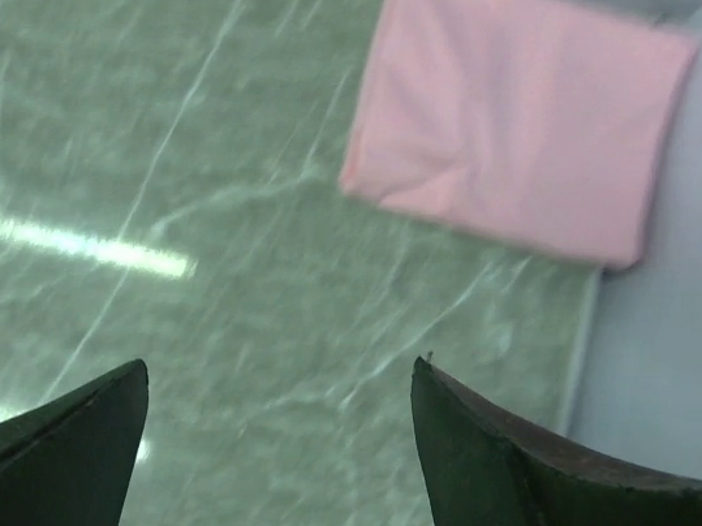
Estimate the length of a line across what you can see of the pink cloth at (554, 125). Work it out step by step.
Physical size ≈ 25.3 cm
Edges: (365, 74), (659, 154)
Size in pixels = √((659 - 365)² + (154 - 74)²) = 305 px
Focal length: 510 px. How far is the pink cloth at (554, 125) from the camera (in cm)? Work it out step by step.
Depth = focal length × physical size / size in pixels = 510 × 25.3 / 305 = 42.3 cm
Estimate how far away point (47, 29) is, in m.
0.444
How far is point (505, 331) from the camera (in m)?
0.436
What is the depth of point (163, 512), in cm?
43.3
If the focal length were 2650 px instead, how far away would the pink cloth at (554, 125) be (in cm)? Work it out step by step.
Depth = focal length × physical size / size in pixels = 2650 × 25.3 / 305 = 219.8 cm
